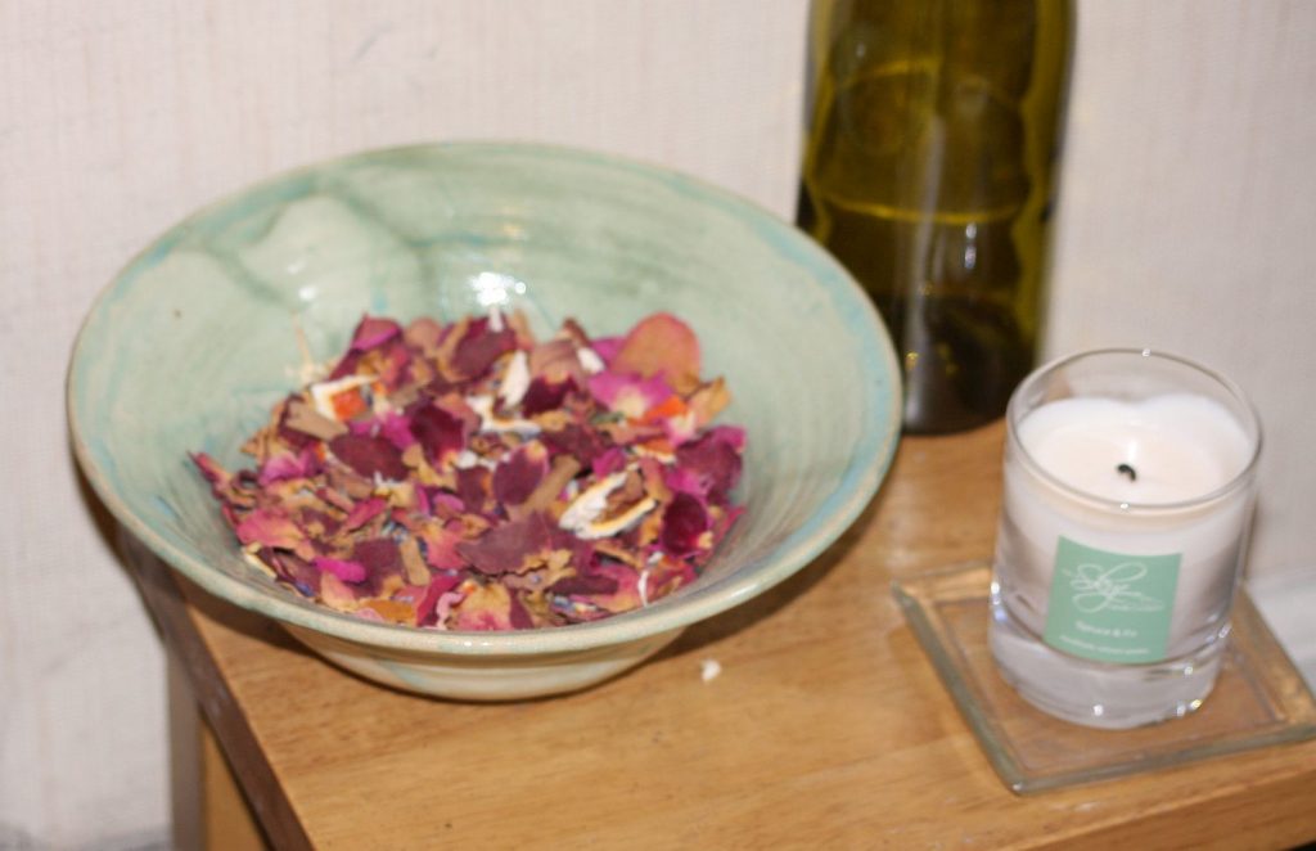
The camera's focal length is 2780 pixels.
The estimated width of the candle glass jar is 7.4 cm.
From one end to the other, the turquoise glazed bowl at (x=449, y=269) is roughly 26.0 cm.
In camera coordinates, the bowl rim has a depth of 75.9 cm.
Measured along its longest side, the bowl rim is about 23.0 cm.
